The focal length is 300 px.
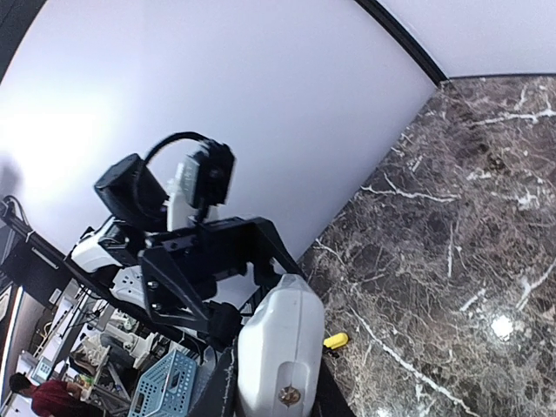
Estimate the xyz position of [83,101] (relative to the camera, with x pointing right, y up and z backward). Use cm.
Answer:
(-45.4, 25.2, -56.6)

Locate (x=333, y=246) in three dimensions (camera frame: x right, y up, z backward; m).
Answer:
(0.117, -0.080, -0.615)

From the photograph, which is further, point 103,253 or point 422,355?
point 103,253

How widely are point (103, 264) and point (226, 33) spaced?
53.3cm

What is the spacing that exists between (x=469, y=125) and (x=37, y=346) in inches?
183.54

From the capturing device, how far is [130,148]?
24.38 inches

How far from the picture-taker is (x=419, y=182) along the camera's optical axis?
19.61 inches

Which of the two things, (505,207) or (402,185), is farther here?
(402,185)

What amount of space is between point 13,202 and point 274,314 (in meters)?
0.91

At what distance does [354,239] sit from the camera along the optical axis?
0.57 meters

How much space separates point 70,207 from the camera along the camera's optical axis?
2.084 ft

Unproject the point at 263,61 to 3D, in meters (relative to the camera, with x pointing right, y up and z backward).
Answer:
(-0.032, 0.328, -0.610)

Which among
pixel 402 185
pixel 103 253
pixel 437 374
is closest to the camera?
pixel 437 374

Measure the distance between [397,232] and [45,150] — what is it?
81.2 centimetres

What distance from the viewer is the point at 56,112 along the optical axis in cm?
56.0

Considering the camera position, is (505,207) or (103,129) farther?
(103,129)

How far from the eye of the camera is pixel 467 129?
45.5 cm

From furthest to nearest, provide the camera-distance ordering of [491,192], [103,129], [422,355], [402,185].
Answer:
[103,129] → [402,185] → [491,192] → [422,355]

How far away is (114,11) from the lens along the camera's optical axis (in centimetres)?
51.5

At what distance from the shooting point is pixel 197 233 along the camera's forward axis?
25.4 cm

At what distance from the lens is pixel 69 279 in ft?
2.47

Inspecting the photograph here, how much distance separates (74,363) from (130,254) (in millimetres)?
3637

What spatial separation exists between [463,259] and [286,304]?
13.97 inches
